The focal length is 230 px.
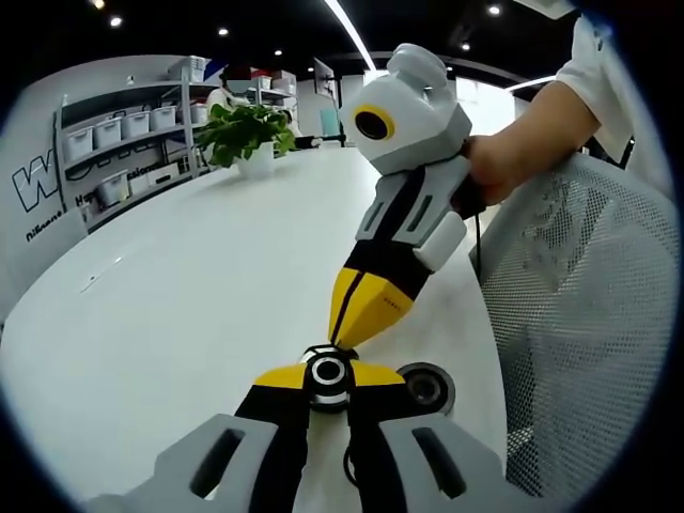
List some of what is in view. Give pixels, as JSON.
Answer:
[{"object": "mesh chair", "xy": [577, 321]}]

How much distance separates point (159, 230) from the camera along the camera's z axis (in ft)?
1.288

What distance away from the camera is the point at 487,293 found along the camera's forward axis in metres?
0.225

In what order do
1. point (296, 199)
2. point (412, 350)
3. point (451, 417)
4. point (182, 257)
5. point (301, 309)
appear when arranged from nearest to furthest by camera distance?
1. point (451, 417)
2. point (412, 350)
3. point (301, 309)
4. point (182, 257)
5. point (296, 199)

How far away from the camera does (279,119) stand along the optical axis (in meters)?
0.661

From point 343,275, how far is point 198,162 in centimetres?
276.4

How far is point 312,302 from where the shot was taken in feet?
0.658

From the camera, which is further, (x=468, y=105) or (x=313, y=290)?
(x=468, y=105)

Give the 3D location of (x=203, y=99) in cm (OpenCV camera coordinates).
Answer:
(-189.5, -228.3, 218.1)

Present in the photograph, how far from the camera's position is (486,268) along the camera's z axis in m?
0.242

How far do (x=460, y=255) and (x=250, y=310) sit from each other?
25.0cm

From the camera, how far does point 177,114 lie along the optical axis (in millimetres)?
1669

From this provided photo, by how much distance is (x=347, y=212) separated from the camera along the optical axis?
39.3cm

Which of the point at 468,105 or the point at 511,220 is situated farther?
the point at 468,105

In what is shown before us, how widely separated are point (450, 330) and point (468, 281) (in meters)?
0.079

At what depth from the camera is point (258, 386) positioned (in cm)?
8.3

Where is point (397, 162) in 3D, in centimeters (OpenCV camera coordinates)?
(4.2, -6.9, 14.5)

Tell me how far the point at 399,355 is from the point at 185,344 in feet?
0.576
